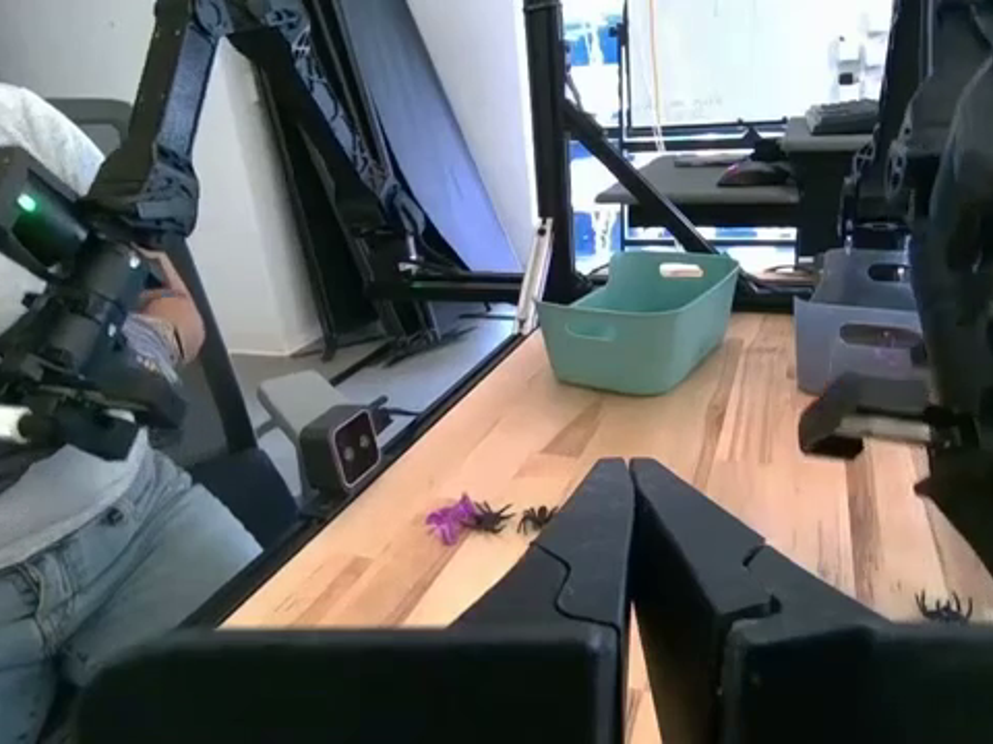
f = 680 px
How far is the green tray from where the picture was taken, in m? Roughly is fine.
Approximately 0.54 meters
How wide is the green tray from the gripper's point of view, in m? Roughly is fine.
Approximately 0.17 meters
